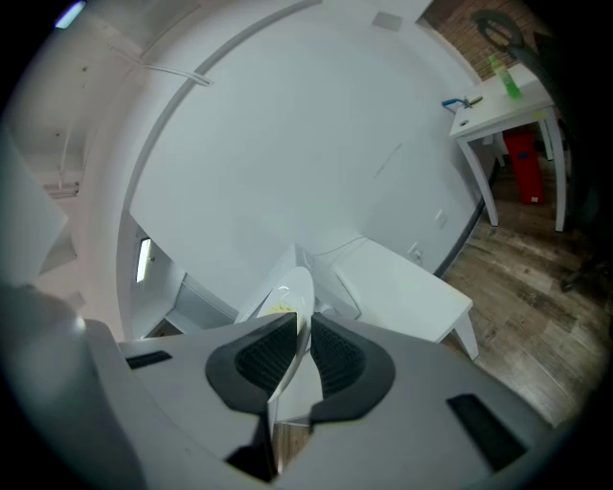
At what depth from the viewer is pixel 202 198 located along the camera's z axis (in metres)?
0.69

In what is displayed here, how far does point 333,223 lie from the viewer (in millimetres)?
752

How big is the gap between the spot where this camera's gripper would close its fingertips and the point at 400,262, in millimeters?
435

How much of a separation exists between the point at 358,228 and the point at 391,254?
314 millimetres

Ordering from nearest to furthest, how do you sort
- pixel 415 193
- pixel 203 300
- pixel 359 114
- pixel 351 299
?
pixel 351 299, pixel 359 114, pixel 415 193, pixel 203 300

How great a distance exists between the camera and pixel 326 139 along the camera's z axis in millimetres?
635

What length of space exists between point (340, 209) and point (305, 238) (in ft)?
0.80

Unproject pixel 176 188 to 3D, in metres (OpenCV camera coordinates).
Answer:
(-0.763, -0.331, 0.669)

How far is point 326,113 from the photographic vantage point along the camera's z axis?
1.951 feet

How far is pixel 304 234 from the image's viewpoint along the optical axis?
766 millimetres

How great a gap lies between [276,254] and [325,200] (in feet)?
1.27

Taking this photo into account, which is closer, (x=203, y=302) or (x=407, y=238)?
(x=407, y=238)

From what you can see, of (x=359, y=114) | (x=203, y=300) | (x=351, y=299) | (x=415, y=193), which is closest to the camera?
(x=351, y=299)

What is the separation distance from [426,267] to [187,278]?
4.60m

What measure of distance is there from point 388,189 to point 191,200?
3.654 ft

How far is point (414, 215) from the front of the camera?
0.75 metres

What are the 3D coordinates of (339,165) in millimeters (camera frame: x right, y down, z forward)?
(176, -397, 672)

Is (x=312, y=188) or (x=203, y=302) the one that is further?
(x=203, y=302)

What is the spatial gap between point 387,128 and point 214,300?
4.45 m

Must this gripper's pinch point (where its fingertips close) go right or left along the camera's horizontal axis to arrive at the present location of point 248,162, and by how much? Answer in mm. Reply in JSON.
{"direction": "left", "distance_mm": 278}

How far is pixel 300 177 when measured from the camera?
0.69 meters

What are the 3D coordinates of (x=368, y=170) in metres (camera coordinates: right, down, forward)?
(0.333, -0.382, 0.680)

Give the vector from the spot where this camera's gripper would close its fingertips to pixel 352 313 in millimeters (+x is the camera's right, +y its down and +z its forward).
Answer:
(150, 155, 289)

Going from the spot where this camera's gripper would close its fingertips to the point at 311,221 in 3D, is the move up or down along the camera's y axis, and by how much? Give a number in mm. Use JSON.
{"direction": "up", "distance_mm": 167}

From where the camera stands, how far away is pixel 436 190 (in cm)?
70.4

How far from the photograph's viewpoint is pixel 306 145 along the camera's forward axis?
0.64 metres

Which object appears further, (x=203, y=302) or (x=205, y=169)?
(x=203, y=302)
